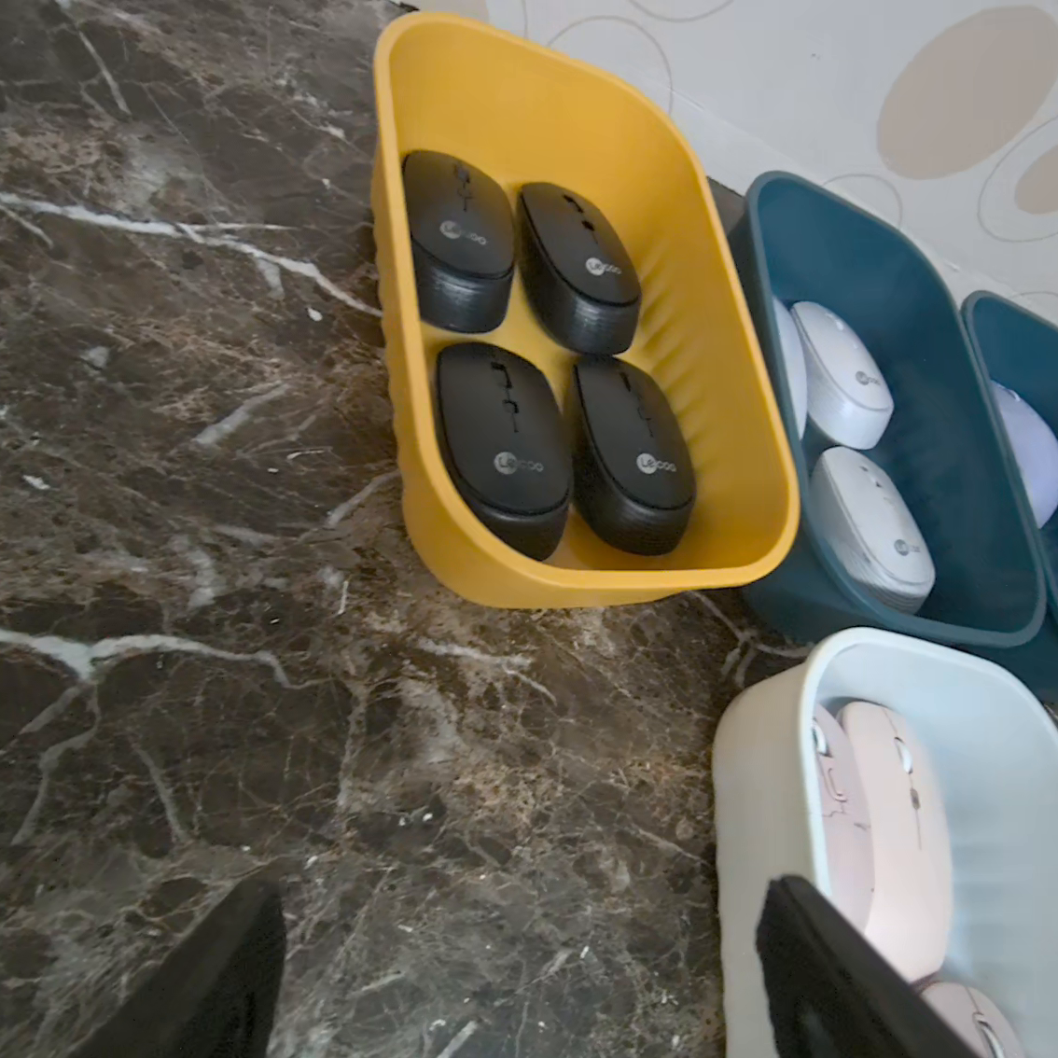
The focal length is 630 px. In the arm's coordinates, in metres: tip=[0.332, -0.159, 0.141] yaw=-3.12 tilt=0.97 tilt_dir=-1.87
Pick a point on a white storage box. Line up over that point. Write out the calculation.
White storage box: pixel (1038, 946)
Going straight down, the gripper lands at: (348, 889)
Offset right in the picture ≈ 0.292 m
Offset up in the picture ≈ -0.023 m
Picture right, in the arm's axes = (cos(yaw), sin(yaw)) = (cos(-3.12), sin(-3.12)) = (-1.000, -0.022)
Picture up, in the arm's axes = (-sin(yaw), cos(yaw)) = (0.022, -1.000)
Move = offset right · picture right + offset up · picture up = 0.292 · (-1.000, -0.022) + (-0.023) · (0.022, -1.000) = (-0.293, 0.017) m
New position = tip + move = (0.332, -0.159) + (-0.293, 0.017) = (0.039, -0.142) m
Distance to move = √((-0.293)² + 0.017²) = 0.293 m
Lined up before moving (within 0.02 m)? 0.293 ≥ 0.02, so no
